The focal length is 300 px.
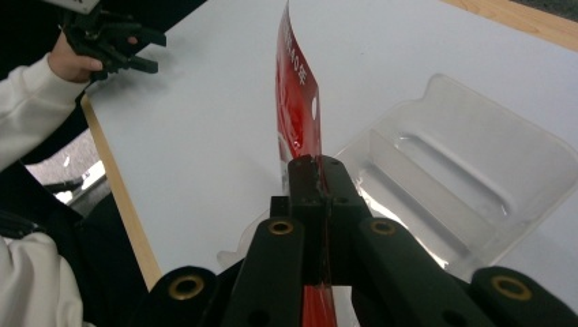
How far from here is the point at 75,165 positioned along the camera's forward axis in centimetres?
147.1

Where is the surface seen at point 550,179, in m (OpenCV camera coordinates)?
(0.196, 0.012, 0.220)

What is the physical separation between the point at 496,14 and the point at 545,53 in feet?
0.273

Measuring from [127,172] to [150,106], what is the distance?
11.8cm

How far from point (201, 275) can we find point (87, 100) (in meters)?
0.626

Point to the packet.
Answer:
(296, 108)

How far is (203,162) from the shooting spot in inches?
15.78

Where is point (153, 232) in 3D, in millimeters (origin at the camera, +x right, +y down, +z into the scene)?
(-171, 88, 374)

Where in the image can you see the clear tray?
[450,169]

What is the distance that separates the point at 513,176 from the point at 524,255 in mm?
70

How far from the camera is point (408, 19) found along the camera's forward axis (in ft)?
1.351

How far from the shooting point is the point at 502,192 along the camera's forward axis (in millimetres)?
274

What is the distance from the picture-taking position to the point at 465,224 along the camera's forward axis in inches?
10.90

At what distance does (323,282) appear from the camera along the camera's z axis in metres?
0.082

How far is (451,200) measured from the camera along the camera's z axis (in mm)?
285

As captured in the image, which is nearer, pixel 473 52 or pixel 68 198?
pixel 473 52

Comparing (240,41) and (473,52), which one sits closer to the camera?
(473,52)

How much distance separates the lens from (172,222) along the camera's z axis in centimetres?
37.2

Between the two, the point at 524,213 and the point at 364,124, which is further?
the point at 364,124
